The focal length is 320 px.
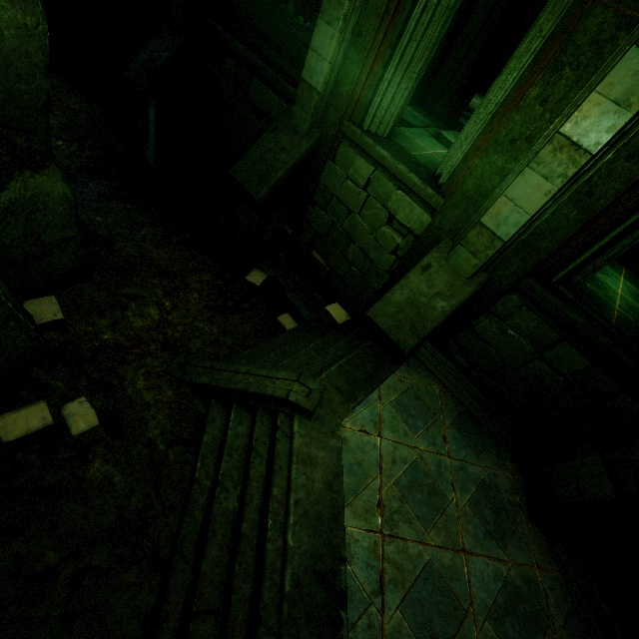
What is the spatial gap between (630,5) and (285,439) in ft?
19.4

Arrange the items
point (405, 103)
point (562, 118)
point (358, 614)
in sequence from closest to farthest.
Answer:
point (358, 614)
point (562, 118)
point (405, 103)

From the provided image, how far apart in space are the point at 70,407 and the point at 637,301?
902 centimetres

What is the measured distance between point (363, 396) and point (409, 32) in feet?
18.0

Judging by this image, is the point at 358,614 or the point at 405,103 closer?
the point at 358,614

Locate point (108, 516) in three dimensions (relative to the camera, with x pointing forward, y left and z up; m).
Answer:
(3.72, 2.46, -2.29)

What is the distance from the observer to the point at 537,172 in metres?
3.91

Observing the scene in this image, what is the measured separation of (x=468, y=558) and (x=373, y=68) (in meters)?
7.21

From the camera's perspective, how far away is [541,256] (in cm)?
436

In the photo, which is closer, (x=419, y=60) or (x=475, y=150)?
(x=475, y=150)

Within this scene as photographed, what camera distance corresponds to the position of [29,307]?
4539 millimetres

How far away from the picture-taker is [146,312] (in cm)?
581

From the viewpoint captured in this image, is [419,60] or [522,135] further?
[419,60]

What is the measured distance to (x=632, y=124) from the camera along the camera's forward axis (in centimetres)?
335

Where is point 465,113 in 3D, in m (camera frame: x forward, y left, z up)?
(11.98, -5.48, 7.73)

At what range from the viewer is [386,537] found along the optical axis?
12.7 ft

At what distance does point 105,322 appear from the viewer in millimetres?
5238

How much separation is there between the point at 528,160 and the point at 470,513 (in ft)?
15.6

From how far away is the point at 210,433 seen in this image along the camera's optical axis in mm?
4527

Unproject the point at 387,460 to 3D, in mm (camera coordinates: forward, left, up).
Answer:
(4508, -965, -1993)

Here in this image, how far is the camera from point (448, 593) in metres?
3.76

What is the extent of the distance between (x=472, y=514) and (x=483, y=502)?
0.31 m

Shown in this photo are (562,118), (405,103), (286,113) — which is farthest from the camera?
(286,113)
